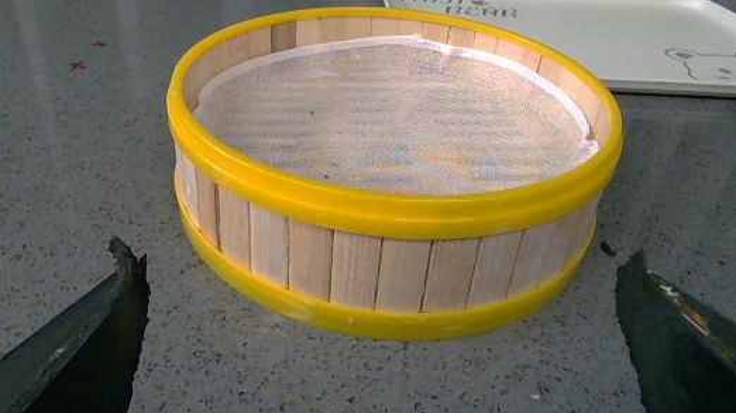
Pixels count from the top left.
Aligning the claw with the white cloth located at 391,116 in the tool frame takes 2.9 cm to the right and 6.8 cm down.
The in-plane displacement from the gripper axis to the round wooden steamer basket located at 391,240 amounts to 1.4 cm to the right and 5.2 cm down.
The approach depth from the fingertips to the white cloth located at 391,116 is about 21.7 cm.
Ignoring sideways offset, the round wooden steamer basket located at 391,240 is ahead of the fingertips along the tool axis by 8.0 cm.
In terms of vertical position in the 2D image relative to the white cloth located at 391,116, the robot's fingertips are further down.
